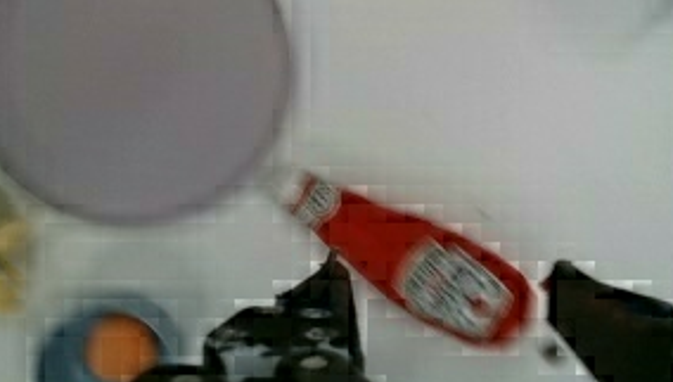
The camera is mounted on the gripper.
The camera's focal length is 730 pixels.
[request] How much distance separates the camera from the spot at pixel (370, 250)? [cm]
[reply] It's about 51.5 centimetres away.
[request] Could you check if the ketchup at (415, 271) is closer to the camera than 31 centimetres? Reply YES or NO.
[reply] NO
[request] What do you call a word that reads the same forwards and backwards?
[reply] A palindrome
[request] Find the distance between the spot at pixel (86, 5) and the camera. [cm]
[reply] 51.2 centimetres.
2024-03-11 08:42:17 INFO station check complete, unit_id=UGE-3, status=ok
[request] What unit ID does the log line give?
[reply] The unit ID in the log line is UGE-3.
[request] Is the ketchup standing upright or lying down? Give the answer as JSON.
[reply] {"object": "ketchup", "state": "lying down"}
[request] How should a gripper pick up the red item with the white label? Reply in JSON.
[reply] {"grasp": "across the narrower side of the body", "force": "gentle but firm", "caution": "avoid squeezing hard in case it is soft"}
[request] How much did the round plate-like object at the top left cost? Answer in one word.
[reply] Unknown
